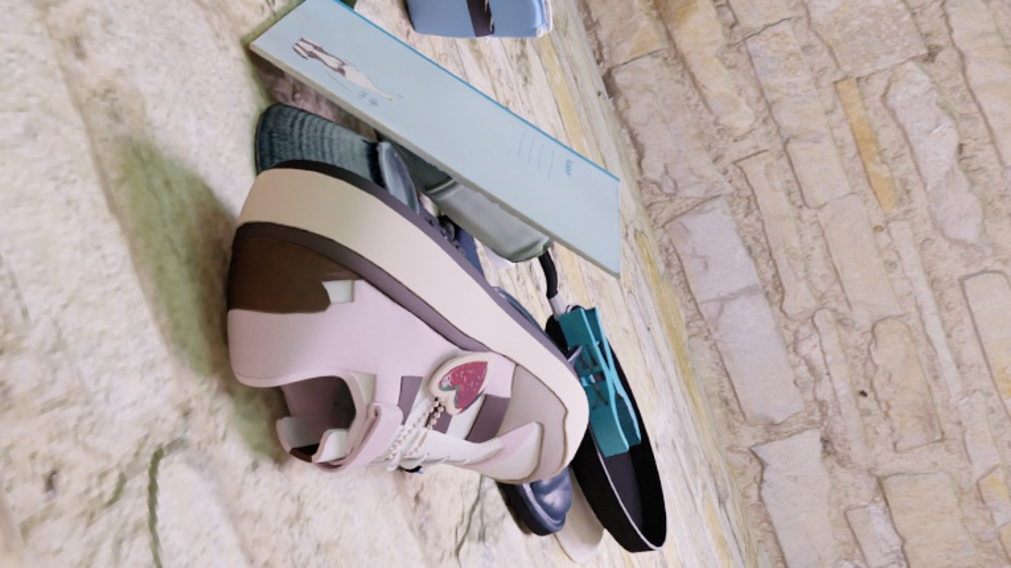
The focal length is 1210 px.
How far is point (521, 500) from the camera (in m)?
0.886
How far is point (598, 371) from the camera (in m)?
0.994
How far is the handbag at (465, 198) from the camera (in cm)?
89.1
